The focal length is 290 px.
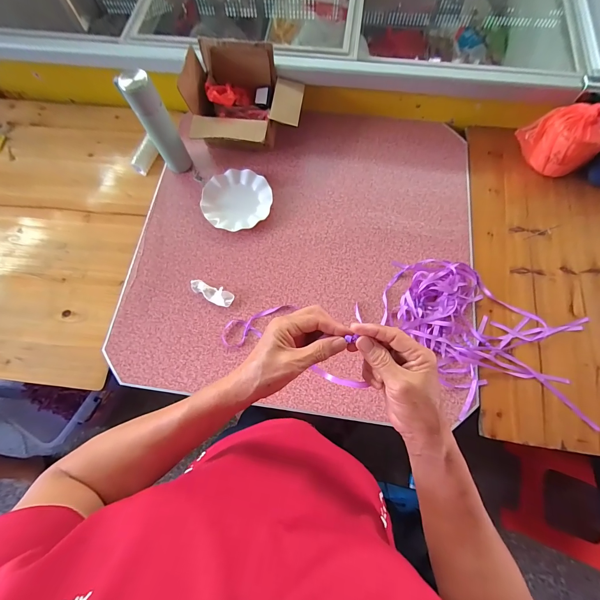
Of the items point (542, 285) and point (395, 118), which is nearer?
point (542, 285)

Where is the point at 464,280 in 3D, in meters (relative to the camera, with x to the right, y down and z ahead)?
(0.388, -0.045, 0.691)

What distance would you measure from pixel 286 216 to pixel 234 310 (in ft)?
0.914

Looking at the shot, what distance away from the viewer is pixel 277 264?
73.0 cm

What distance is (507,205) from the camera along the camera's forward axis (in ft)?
2.488

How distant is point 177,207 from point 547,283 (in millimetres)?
939

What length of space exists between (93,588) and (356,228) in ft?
2.396

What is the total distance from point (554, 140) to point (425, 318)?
54.8 cm

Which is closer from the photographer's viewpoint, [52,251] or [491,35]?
[52,251]

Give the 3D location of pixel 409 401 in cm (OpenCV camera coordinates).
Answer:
(10.8, 10.0, 28.9)

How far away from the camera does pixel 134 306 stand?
2.313 ft

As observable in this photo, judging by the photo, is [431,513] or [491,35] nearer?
[431,513]

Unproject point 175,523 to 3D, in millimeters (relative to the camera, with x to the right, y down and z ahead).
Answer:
(-85, 154, 201)

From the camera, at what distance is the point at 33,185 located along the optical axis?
0.830 meters

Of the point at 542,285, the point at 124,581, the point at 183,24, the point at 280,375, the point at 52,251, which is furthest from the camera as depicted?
the point at 183,24

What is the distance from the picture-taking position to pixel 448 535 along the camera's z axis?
0.301m

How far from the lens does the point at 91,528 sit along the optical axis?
195 millimetres

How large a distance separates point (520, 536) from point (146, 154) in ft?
5.822

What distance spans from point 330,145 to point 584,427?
2.880ft

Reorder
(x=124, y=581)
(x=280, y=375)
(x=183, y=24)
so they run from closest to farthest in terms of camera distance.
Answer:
1. (x=124, y=581)
2. (x=280, y=375)
3. (x=183, y=24)

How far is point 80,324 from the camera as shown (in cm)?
73.5

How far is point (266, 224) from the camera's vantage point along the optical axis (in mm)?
759

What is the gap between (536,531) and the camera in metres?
1.002
